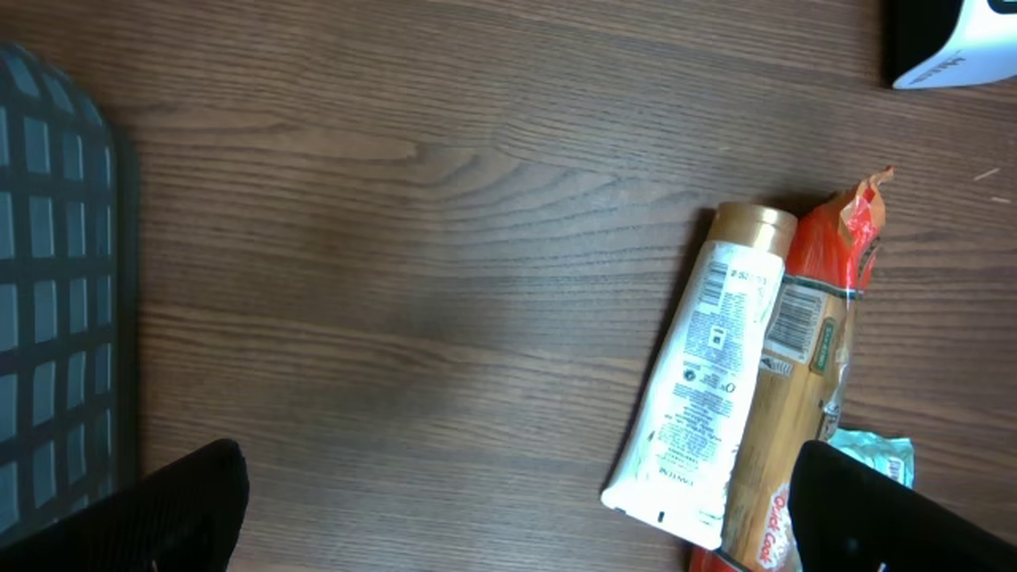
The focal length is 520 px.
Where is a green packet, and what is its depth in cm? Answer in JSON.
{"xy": [884, 453], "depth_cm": 35.5}
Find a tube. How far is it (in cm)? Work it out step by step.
Location: (665, 490)
Edge pixels: (657, 526), (784, 213)
Size in pixels = √((784 − 657)² + (526 − 213)²) = 338 px
Physical size ≈ 21.4 cm
Distance = focal length × physical size ÷ size in pixels = 520 × 21.4 ÷ 338 = 32.9 cm
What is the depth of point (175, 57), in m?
0.311
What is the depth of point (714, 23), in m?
0.337
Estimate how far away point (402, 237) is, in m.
0.329
